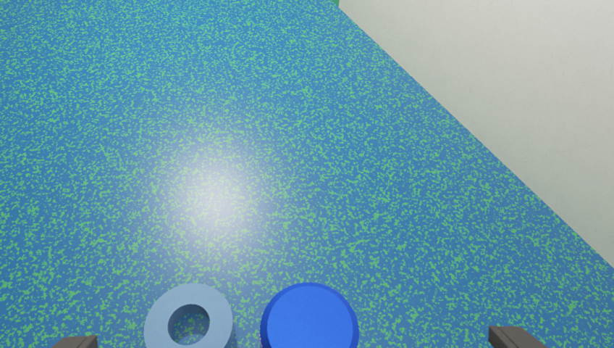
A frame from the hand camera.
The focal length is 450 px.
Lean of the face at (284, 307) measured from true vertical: 90°
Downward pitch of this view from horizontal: 53°
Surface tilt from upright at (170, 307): 89°
